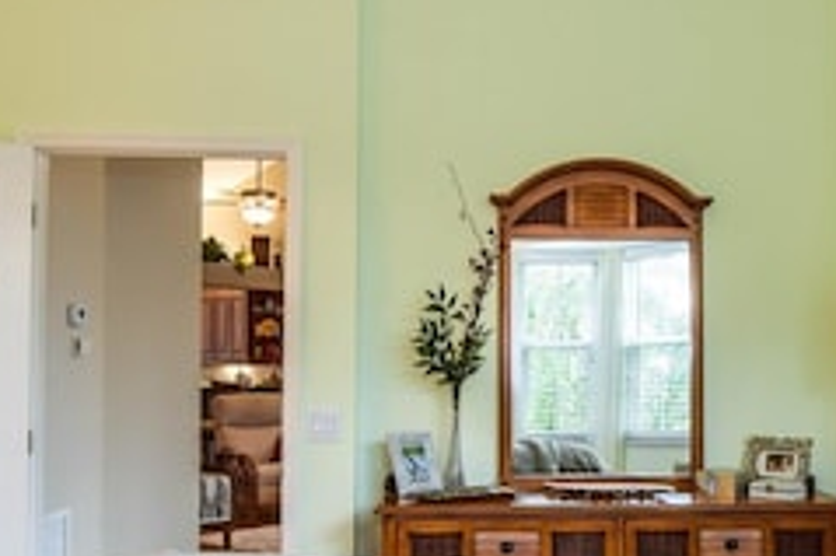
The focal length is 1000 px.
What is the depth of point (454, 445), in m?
3.352
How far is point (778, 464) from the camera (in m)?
3.278
